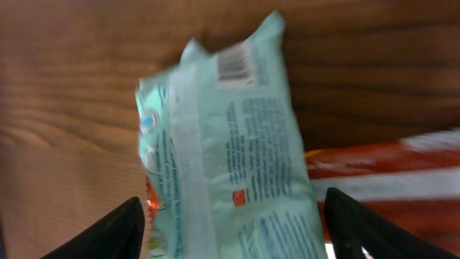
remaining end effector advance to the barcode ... 2.8 centimetres
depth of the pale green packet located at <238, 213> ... 8.0 centimetres
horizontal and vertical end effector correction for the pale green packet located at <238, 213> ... right by 0.4 centimetres, up by 1.1 centimetres
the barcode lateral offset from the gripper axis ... right by 0.3 centimetres
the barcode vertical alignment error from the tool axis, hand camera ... up by 5.2 centimetres
